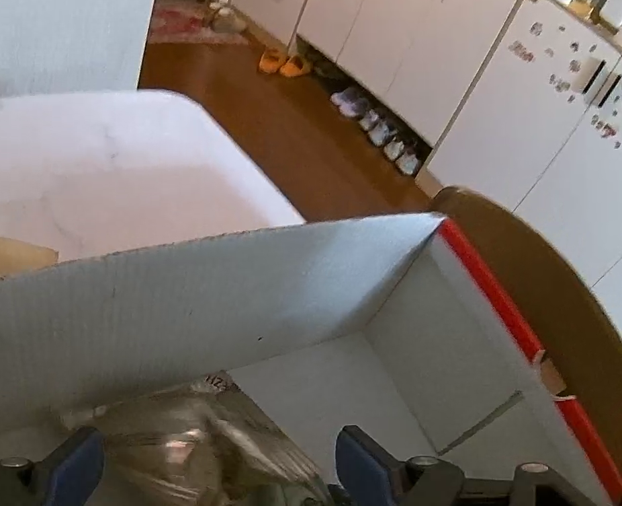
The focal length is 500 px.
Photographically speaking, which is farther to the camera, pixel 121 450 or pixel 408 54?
pixel 408 54

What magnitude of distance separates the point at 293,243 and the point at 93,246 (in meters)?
0.16

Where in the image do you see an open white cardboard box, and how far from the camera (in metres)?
(159,298), 0.199 metres

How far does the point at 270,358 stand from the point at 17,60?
3.472 feet

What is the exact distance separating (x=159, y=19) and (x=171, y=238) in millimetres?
2499

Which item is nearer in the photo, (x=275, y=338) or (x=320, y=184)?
(x=275, y=338)

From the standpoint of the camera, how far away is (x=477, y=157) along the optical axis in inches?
72.48

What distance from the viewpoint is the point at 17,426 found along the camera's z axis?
0.20 metres

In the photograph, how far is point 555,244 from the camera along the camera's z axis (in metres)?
1.66

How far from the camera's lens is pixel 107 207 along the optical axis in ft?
1.10

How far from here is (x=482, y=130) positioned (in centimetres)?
180.1

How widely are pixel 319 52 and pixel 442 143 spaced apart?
0.91 meters

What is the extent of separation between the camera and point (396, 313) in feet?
1.04

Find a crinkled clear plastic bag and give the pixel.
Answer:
(186, 453)

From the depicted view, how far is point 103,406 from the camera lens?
23.3cm

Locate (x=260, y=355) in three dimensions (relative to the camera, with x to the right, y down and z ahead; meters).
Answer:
(-0.029, 0.059, 0.288)

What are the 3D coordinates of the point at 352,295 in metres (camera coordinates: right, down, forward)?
(0.024, 0.024, 0.294)

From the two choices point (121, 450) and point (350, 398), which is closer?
point (121, 450)

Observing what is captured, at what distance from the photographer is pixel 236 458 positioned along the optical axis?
19.0 cm
